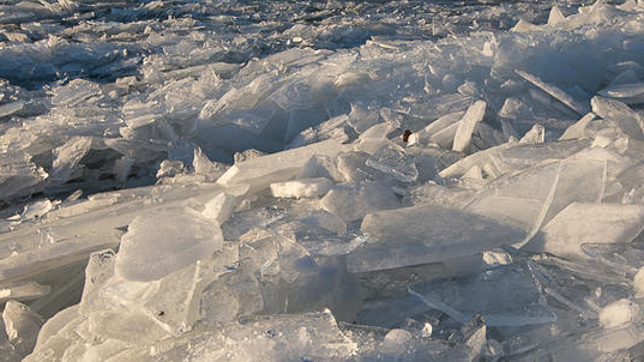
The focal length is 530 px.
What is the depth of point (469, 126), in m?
1.759
